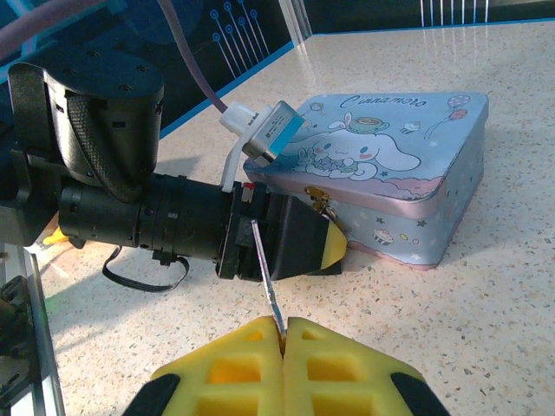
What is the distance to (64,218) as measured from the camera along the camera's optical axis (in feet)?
0.680

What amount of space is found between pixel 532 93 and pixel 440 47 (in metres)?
0.199

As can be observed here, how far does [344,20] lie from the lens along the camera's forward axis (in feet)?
2.425

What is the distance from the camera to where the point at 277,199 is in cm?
23.6

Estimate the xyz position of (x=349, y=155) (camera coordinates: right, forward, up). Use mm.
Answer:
(54, 262, 43)

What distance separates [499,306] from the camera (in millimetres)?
216

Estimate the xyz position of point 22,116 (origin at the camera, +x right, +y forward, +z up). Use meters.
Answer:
(-0.133, 0.174, 0.049)

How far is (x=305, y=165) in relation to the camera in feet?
0.897

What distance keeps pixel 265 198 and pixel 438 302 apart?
0.139m

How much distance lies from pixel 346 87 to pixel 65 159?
44.1 centimetres

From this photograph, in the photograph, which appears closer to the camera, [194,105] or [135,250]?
[135,250]

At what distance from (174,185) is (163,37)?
0.571 m

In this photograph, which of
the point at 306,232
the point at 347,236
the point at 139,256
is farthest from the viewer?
the point at 139,256

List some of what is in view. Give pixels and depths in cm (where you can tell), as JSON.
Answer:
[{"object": "key", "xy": [267, 277]}, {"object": "table", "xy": [486, 295], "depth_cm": 22.4}, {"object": "lilac tin", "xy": [408, 173], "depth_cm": 22.4}]

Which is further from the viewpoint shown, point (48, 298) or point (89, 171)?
point (48, 298)

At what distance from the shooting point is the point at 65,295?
1.309ft

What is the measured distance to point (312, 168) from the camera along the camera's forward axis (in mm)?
267

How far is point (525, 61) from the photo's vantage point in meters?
0.402
